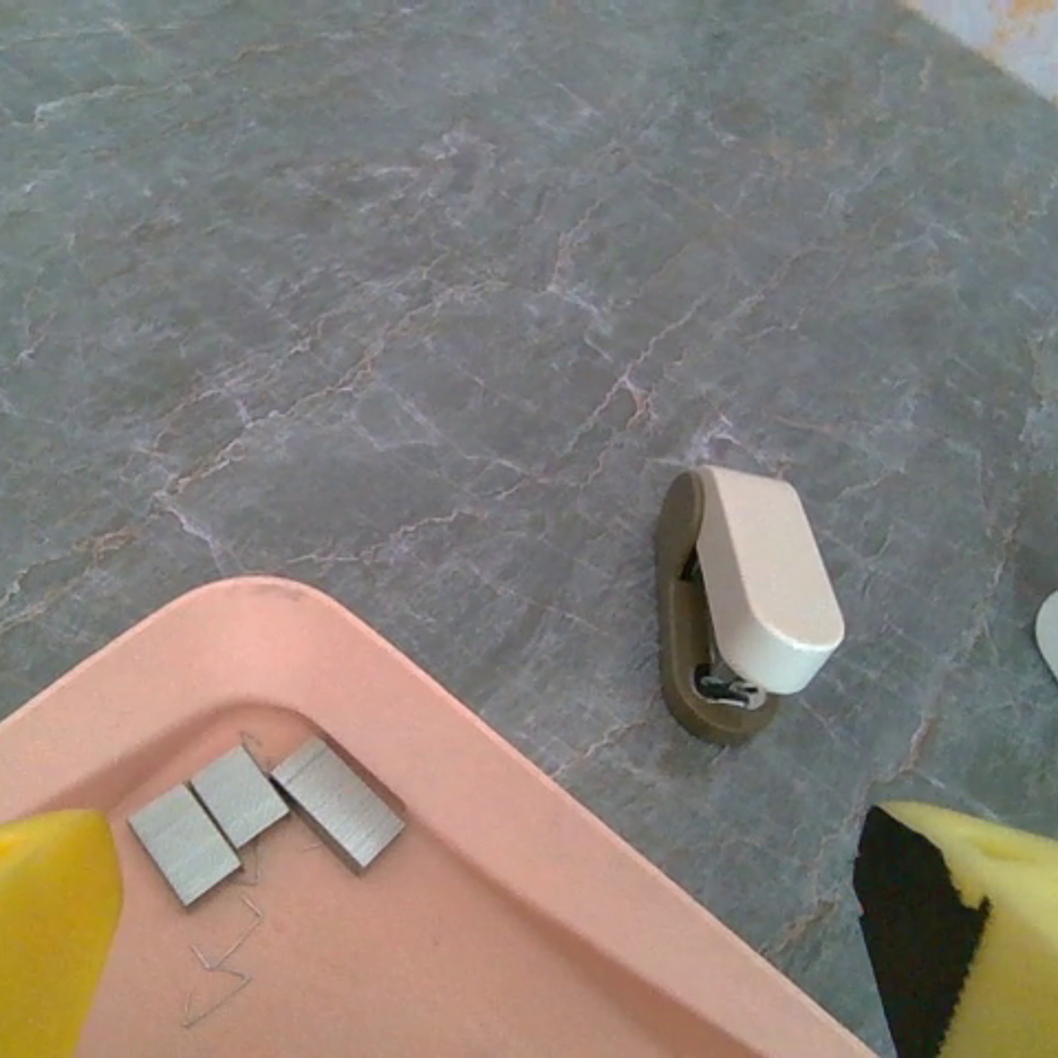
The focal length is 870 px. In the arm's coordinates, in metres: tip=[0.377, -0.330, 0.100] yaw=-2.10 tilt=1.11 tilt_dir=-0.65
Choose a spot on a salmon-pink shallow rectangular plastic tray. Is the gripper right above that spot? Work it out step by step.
Salmon-pink shallow rectangular plastic tray: pixel (508, 931)
Where the gripper would land: (388, 986)
Offset right in the picture ≈ 0.022 m
Offset up in the picture ≈ 0.010 m
Picture right, in the arm's axes = (cos(yaw), sin(yaw)) = (cos(-2.10), sin(-2.10)) = (-0.505, -0.863)
Picture up, in the arm's axes = (-sin(yaw), cos(yaw)) = (0.863, -0.505)
Move = offset right × picture right + offset up × picture up = 0.022 × (-0.505, -0.863) + 0.010 × (0.863, -0.505) = (-0.002, -0.024) m
Target = tip + move = (0.377, -0.330) + (-0.002, -0.024) = (0.375, -0.354) m
Length of the move = √((-0.002)² + (-0.024)²) = 0.024 m
Lined up (within 0.02 m)? 0.024 ≥ 0.02, so no
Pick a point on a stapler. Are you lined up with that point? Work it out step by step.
Stapler: pixel (752, 618)
Where the gripper would land: (388, 986)
Offset right in the picture ≈ 0.065 m
Offset up in the picture ≈ 0.063 m
Picture right, in the arm's axes = (cos(yaw), sin(yaw)) = (cos(-2.10), sin(-2.10)) = (-0.505, -0.863)
Picture up, in the arm's axes = (-sin(yaw), cos(yaw)) = (0.863, -0.505)
Move = offset right × picture right + offset up × picture up = 0.065 × (-0.505, -0.863) + 0.063 × (0.863, -0.505) = (0.022, -0.088) m
Target = tip + move = (0.377, -0.330) + (0.022, -0.088) = (0.399, -0.418) m
Length of the move = √(0.022² + (-0.088)²) = 0.091 m
Lined up (within 0.02 m)? 0.091 ≥ 0.02, so no
